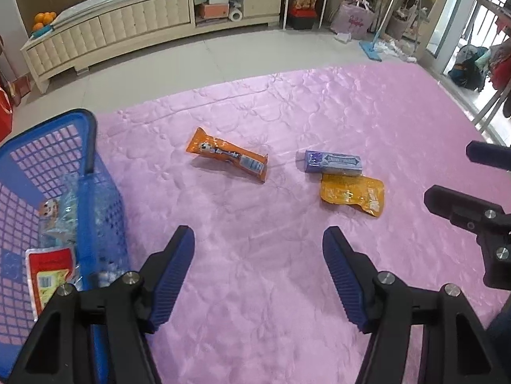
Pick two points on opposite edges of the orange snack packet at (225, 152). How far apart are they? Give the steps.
Actual size ≈ 10.7 cm
Edges: (191, 139), (267, 169)
Size in pixels = √((267 − 191)² + (169 − 139)²) = 82 px
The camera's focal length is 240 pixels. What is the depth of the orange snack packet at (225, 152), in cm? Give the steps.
Depth = focal length × actual size ÷ size in pixels = 240 × 10.7 ÷ 82 = 31.3 cm
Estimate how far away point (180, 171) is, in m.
0.311
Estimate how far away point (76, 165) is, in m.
0.237
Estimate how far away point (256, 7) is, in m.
1.337
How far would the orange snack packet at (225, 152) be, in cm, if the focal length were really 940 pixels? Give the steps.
Depth = focal length × actual size ÷ size in pixels = 940 × 10.7 ÷ 82 = 122.7 cm
